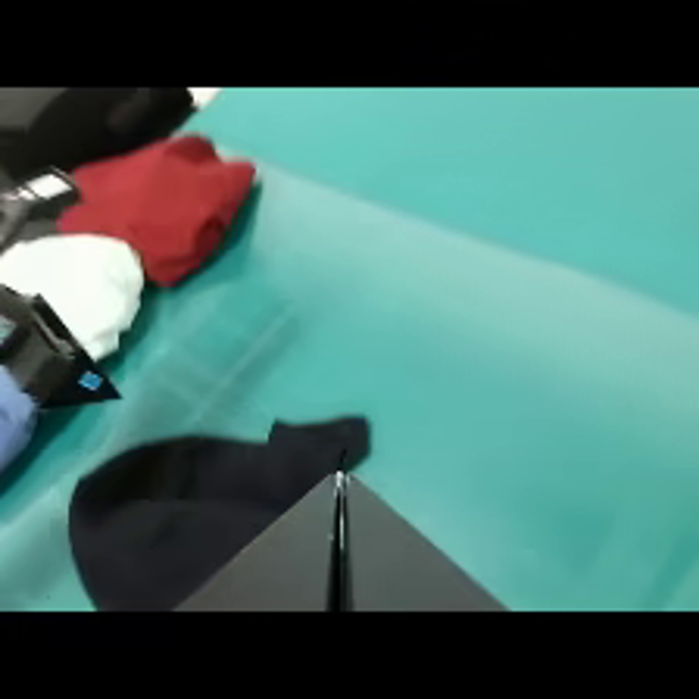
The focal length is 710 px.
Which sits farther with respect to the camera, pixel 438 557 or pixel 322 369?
pixel 322 369

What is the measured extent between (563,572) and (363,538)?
1.535 feet

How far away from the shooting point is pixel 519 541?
570 millimetres

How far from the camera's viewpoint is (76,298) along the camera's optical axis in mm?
776

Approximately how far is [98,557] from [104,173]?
498 mm

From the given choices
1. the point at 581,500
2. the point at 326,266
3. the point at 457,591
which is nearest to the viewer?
the point at 457,591

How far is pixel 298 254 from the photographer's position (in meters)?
0.805

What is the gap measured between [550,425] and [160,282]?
464mm

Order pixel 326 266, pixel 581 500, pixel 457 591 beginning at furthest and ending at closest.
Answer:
pixel 326 266, pixel 581 500, pixel 457 591

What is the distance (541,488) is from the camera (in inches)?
23.08

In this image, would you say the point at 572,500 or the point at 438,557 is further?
the point at 572,500

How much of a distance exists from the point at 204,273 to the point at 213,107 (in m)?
0.305

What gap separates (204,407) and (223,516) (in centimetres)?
13.2

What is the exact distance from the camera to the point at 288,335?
75.0 centimetres

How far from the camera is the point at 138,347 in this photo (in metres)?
0.807

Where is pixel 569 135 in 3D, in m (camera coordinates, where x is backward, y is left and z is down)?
(-0.773, -0.287, -0.273)

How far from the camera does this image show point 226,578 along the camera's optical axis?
114 mm

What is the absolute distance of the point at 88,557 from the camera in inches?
26.63

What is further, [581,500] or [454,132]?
[454,132]

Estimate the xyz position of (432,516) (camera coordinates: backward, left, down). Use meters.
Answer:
(-0.603, -0.108, 0.108)

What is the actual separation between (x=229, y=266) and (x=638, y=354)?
44.4 centimetres

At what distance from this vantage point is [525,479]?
59.4cm

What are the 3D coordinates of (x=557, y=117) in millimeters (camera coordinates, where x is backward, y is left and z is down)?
(-794, -280, -301)
